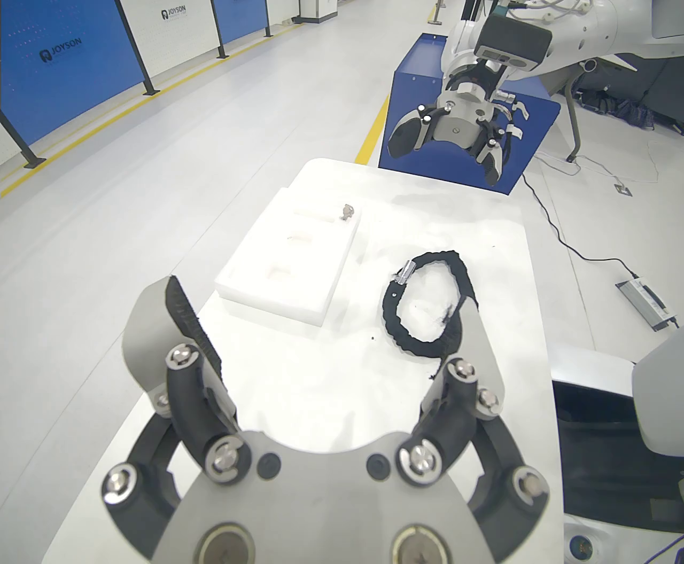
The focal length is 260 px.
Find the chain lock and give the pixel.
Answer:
(397,320)

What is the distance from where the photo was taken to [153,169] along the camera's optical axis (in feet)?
6.012

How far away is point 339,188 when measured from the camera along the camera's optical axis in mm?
687

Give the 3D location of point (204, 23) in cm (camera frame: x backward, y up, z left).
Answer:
(-296.8, 334.5, 156.0)

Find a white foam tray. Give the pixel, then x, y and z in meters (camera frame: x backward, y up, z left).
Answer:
[300, 277], at (-0.463, 0.016, 0.049)

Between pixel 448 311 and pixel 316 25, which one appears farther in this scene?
pixel 316 25

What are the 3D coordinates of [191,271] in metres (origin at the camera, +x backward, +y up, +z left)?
(-1.314, 0.078, 0.708)

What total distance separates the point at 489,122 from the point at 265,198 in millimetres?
1502

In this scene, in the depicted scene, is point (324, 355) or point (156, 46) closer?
point (324, 355)

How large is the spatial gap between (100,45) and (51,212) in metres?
1.824

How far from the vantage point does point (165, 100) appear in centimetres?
256.3

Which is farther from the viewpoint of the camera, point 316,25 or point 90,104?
point 316,25

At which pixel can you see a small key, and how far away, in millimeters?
[347,211], 563 millimeters

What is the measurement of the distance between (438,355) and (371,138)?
2.163m

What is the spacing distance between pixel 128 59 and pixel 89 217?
6.858 feet

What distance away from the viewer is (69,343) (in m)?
1.077

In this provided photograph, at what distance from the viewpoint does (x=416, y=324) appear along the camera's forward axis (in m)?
0.449

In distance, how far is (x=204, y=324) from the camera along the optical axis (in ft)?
1.424

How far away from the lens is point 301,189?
665 mm

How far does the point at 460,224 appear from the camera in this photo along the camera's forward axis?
0.607 metres
